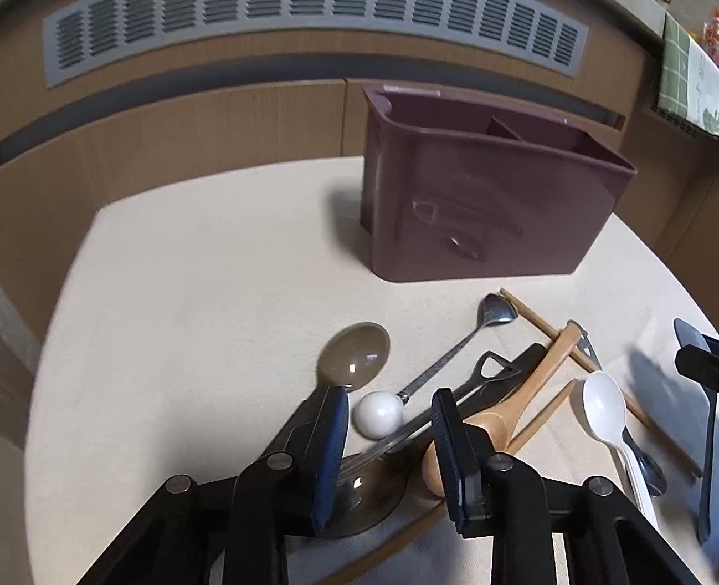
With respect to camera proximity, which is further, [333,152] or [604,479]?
[333,152]

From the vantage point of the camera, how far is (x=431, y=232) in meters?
0.193

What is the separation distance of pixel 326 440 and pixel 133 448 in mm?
119

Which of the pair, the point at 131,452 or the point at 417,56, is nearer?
the point at 131,452

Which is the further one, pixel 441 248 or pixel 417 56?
pixel 417 56

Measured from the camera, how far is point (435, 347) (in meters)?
0.187

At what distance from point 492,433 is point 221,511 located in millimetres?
120

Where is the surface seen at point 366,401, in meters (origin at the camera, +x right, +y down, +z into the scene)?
(0.003, 0.050, 0.151)

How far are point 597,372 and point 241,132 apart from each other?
352mm

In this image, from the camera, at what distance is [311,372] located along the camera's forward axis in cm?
17.1

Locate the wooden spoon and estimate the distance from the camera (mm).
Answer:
(503,404), 151 mm

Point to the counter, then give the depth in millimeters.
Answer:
(193, 293), 203 millimeters

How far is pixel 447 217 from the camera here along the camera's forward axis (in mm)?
186

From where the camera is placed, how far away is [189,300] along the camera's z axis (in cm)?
19.9

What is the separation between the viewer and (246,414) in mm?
152

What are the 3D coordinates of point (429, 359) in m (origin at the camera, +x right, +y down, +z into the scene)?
(0.038, 0.036, 0.181)

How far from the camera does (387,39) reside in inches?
10.11

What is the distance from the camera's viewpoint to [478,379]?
172 mm

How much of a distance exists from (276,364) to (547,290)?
0.640 feet
